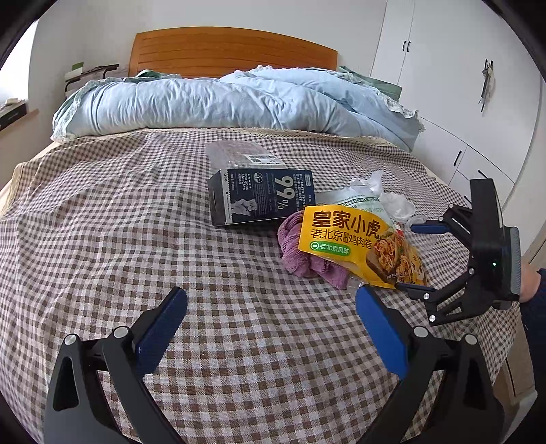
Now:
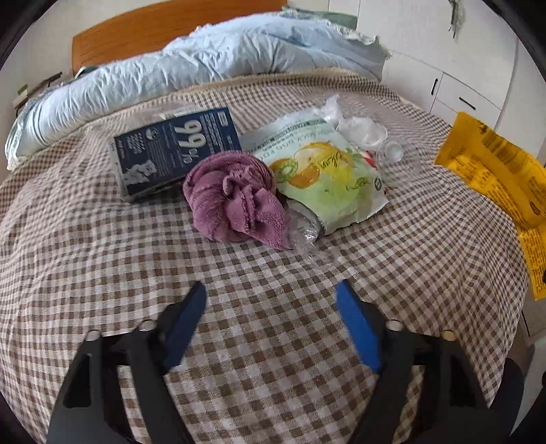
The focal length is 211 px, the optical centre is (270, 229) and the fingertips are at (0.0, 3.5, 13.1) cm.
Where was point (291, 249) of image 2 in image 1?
[344, 289]
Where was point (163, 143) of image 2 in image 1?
[265, 188]
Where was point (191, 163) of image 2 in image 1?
[283, 210]
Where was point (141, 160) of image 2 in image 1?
[247, 196]
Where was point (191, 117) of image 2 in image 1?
[287, 173]
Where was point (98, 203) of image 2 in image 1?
[183, 216]
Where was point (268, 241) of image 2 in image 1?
[332, 281]
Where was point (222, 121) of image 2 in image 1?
[307, 182]
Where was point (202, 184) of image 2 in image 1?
[296, 231]
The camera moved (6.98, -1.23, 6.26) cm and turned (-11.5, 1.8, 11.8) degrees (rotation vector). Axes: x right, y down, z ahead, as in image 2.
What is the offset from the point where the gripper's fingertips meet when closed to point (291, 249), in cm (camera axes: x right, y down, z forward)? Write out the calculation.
In image 1: (344, 289)
Lens distortion: too large to triangulate
Depth ~ 17.6 cm
Right of the camera = (x - centre x) * depth / focal length = (291 - 270) * 17.6 / 211 = 1.8 cm
Down from the camera = (y - centre y) * depth / focal length = (249 - 229) * 17.6 / 211 = 1.7 cm
From the fingertips = (right, down, depth) - fingertips = (1.8, 1.7, 17.6) - (0.0, 3.5, 13.1) = (1.8, -1.8, 4.5) cm
Between the fingers? no
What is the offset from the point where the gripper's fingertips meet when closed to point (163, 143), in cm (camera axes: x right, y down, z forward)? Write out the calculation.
In image 1: (265, 188)
Lens distortion: too large to triangulate
Depth ~ 16.2 cm
Right of the camera ~ -9.7 cm
Down from the camera ~ -7.8 cm
From the fingertips = (right, down, depth) - fingertips = (-9.7, -7.8, 16.2) - (0.0, 3.5, 13.1) = (-9.7, -11.3, 3.1) cm
Between the fingers? no
